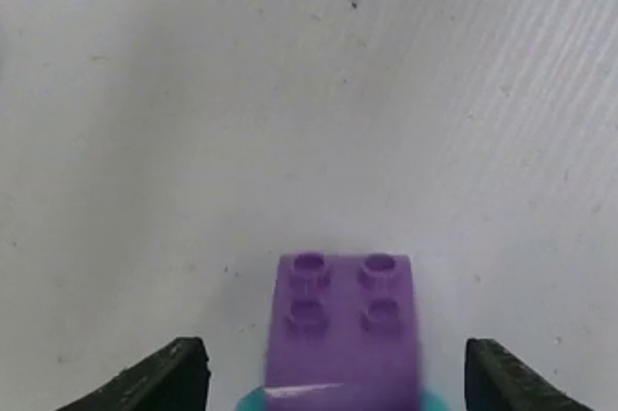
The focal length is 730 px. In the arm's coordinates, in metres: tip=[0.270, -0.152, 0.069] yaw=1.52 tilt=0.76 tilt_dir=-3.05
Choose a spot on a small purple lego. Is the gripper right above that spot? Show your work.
Small purple lego: pixel (343, 389)
Going straight down, the gripper lands at: (330, 354)
Error right in the picture: about 0.004 m
Error up in the picture: about -0.006 m
Picture right, in the arm's axes = (cos(yaw), sin(yaw)) = (cos(1.52), sin(1.52)) = (0.051, 0.999)
Picture up, in the arm's axes = (-sin(yaw), cos(yaw)) = (-0.999, 0.051)
Move = error right * picture right + error up * picture up = 0.004 * (0.051, 0.999) + (-0.006) * (-0.999, 0.051) = (0.006, 0.004) m
Goal = tip + move = (0.270, -0.152) + (0.006, 0.004) = (0.276, -0.148) m
Length of the move = sqrt(0.006^2 + 0.004^2) = 0.007 m
Lined up (within 0.02 m)? 0.007 < 0.02, so yes
